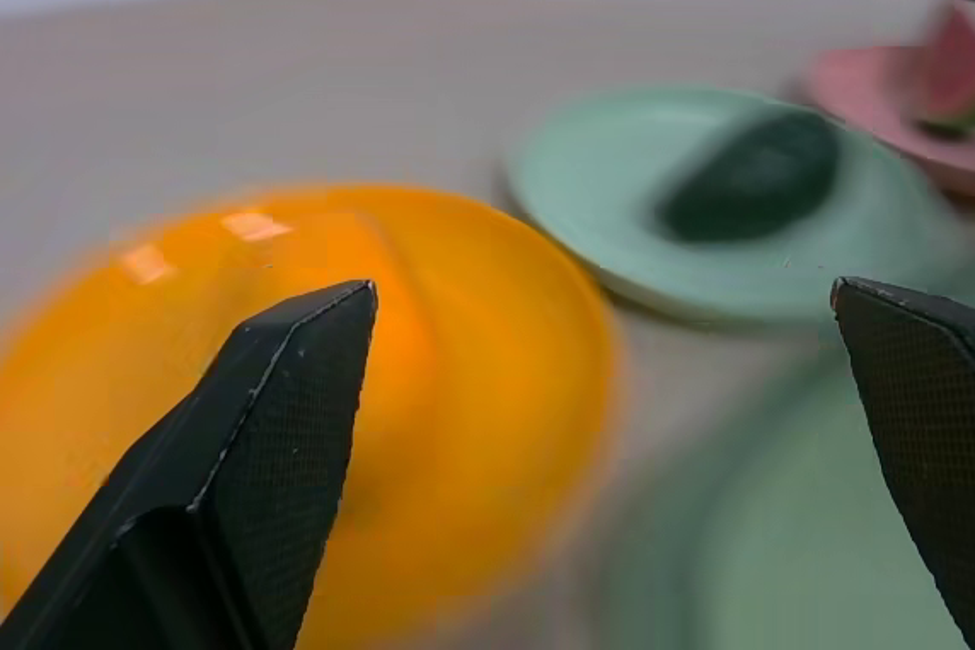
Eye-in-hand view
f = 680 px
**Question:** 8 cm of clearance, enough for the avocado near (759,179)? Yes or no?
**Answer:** Yes.

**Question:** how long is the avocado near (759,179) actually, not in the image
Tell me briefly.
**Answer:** Around 8.2 cm long.

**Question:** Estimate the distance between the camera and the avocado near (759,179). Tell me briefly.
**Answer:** About 28.0 cm from the camera.

